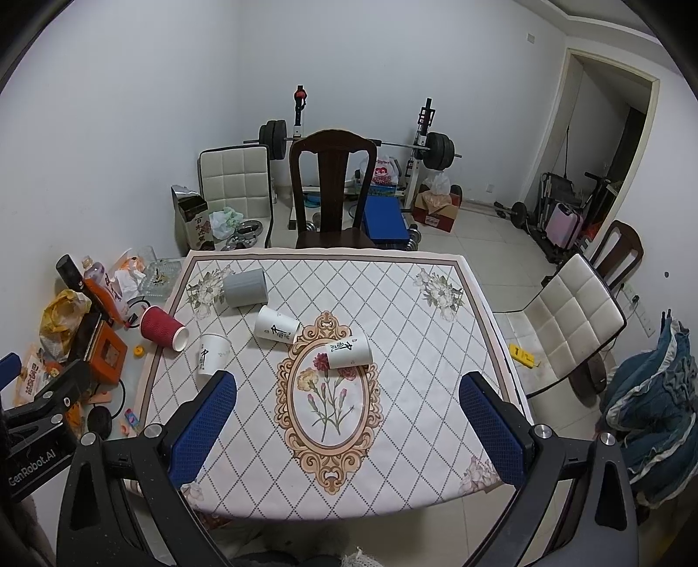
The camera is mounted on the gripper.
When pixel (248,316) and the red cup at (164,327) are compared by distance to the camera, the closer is the red cup at (164,327).
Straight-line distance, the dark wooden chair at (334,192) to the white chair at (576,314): 126.6 centimeters.
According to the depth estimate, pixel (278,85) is 158.2 centimeters from the camera.
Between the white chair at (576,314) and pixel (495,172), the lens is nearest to the white chair at (576,314).
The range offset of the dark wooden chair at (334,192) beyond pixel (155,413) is 84.3 centimeters.
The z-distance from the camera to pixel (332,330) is 62.8 centimeters.
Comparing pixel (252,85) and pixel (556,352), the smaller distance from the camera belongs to pixel (556,352).
